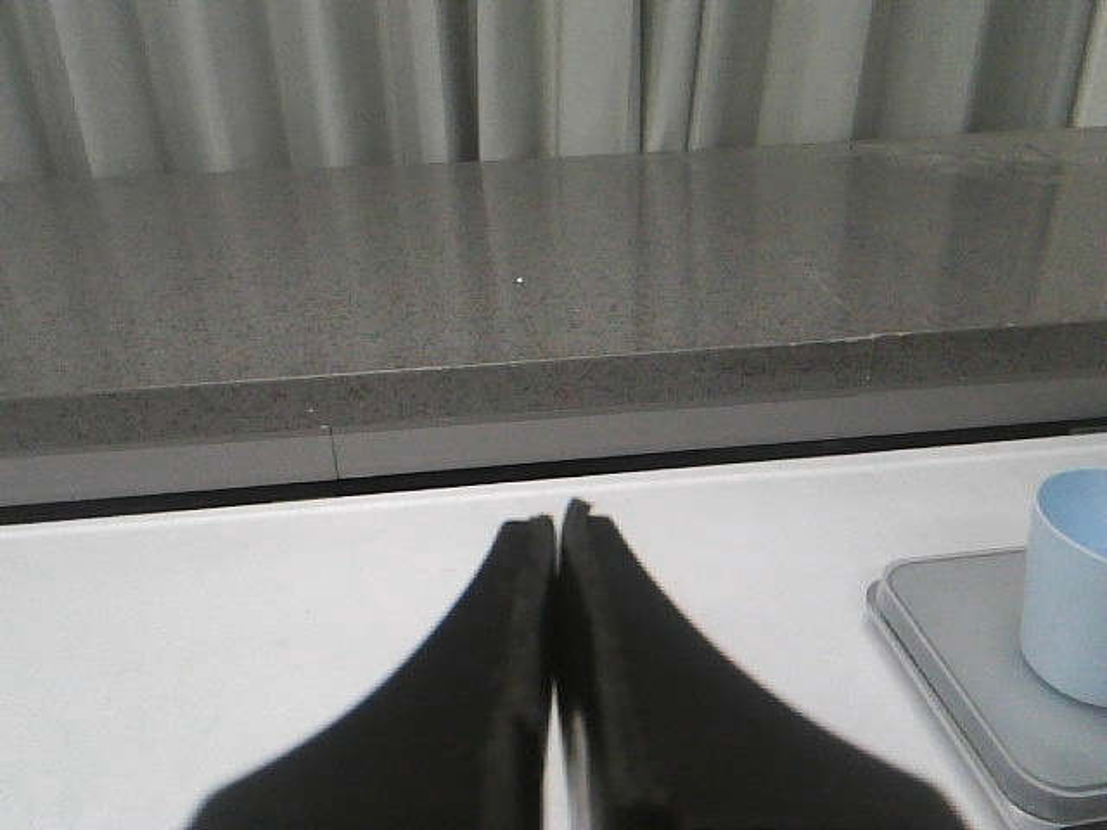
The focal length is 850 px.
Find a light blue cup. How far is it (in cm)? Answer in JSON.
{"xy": [1066, 552], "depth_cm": 33.9}
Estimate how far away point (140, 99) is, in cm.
108.2
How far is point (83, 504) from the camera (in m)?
0.572
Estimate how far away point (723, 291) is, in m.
0.656
